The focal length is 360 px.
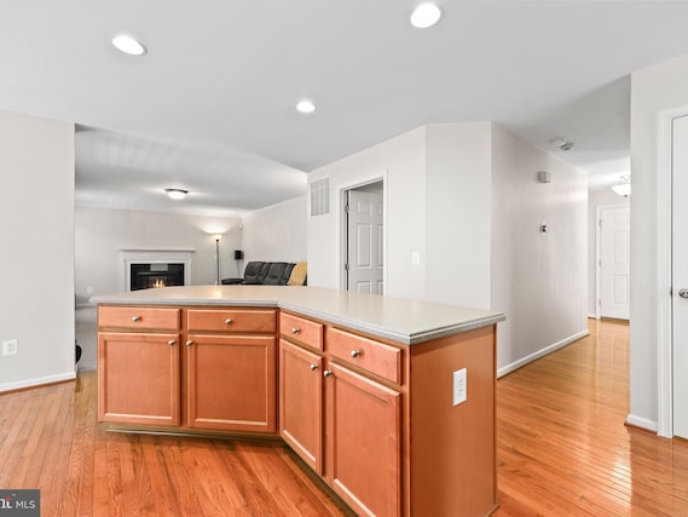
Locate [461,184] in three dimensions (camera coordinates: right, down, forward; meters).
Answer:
(1.07, -0.67, 3.26)

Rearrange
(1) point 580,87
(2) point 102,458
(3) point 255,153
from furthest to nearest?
(3) point 255,153 → (1) point 580,87 → (2) point 102,458

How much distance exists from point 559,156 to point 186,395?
4595 millimetres

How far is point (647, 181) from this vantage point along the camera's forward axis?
7.63ft

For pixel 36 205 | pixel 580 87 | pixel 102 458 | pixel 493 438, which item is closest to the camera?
pixel 493 438

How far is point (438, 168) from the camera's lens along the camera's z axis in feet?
10.7

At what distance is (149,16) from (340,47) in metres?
1.02

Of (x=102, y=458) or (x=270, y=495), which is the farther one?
(x=102, y=458)

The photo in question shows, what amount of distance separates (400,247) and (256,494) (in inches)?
96.0

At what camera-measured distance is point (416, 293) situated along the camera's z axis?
3380 mm

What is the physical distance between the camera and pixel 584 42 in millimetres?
2049

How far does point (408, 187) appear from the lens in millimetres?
3460

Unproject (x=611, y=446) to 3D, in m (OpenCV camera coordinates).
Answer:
(1.59, 1.12, 2.13)

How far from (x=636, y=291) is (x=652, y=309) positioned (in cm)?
14

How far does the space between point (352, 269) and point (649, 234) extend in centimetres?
284

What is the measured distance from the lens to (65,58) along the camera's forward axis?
220 cm

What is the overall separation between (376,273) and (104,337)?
3133mm

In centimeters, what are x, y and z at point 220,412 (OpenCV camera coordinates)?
(-71, 89, 207)

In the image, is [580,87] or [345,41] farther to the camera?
[580,87]

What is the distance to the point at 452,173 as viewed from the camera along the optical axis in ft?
10.7

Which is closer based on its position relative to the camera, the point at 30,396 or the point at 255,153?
the point at 30,396

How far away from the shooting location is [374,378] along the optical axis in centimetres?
134

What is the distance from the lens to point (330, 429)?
1574 mm
